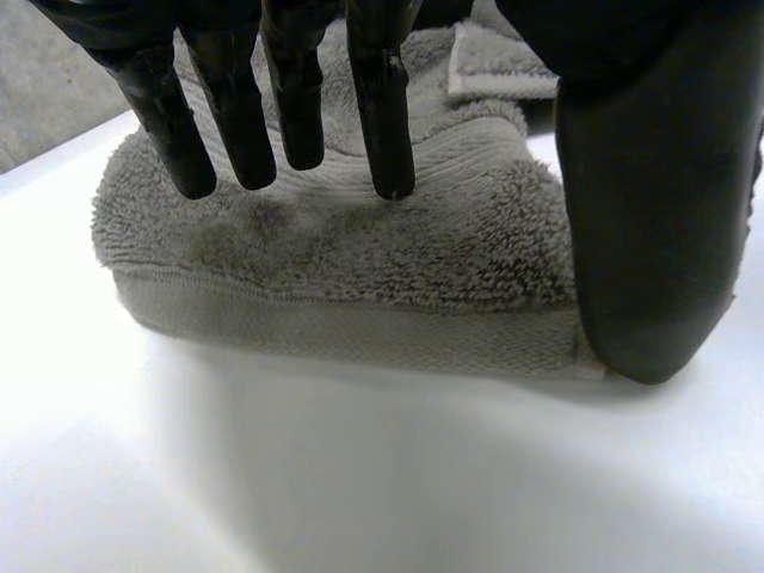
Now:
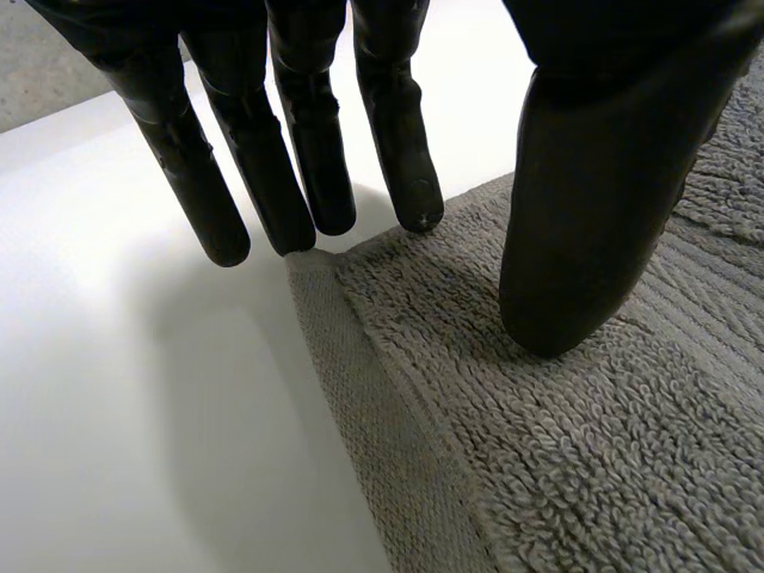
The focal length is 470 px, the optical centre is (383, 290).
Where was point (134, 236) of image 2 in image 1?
out of view
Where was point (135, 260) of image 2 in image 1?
out of view
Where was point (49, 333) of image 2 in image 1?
out of view
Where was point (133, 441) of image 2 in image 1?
out of view
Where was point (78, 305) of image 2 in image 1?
out of view
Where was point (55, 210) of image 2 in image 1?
out of view
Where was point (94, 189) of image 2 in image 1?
out of view
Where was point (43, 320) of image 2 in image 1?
out of view
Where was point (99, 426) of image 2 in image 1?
out of view
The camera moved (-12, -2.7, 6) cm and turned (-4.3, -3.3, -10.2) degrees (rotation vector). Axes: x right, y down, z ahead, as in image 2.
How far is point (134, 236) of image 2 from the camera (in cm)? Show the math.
In image 1: out of view, so can't triangulate
Depth ≈ 26.3 cm
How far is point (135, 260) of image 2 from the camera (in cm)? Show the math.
In image 1: out of view, so can't triangulate
Depth ≈ 24.8 cm
